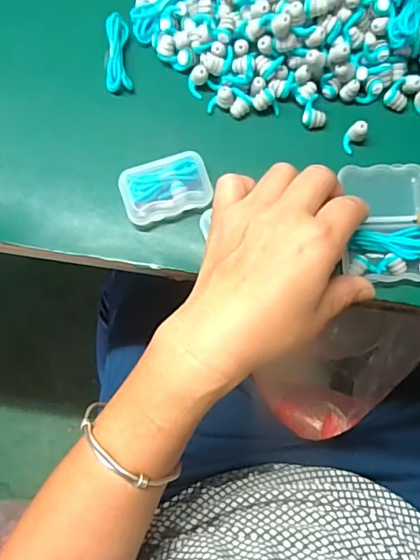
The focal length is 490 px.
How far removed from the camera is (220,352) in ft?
0.774

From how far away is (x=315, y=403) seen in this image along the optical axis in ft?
1.767

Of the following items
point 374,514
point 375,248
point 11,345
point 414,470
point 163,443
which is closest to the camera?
point 163,443

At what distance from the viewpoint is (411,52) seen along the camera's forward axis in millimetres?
332

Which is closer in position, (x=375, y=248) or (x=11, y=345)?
(x=375, y=248)

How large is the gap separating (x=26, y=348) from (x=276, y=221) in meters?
0.908

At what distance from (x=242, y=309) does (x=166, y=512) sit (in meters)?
0.214

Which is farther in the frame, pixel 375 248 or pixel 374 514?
pixel 374 514

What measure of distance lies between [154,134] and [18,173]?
9.3 centimetres

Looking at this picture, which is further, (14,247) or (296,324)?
(14,247)

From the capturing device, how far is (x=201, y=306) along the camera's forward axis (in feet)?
0.811

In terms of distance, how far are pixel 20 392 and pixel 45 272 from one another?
25.9cm

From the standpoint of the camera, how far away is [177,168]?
31.1 centimetres

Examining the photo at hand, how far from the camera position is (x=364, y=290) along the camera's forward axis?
29.4 cm

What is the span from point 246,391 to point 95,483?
253 millimetres

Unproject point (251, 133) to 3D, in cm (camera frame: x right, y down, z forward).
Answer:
(2.8, -9.6, 33.9)

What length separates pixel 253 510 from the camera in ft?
1.111

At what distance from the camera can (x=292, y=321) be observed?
241mm

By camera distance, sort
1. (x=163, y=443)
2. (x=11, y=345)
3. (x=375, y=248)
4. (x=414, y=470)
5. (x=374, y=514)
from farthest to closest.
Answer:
(x=11, y=345)
(x=414, y=470)
(x=374, y=514)
(x=375, y=248)
(x=163, y=443)

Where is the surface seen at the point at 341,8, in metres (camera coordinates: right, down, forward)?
(0.080, -0.164, 0.318)

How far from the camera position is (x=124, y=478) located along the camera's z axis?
0.802 ft

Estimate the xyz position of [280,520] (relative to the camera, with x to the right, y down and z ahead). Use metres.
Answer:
(0.049, 0.169, 0.325)

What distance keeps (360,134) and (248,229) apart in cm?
11.9
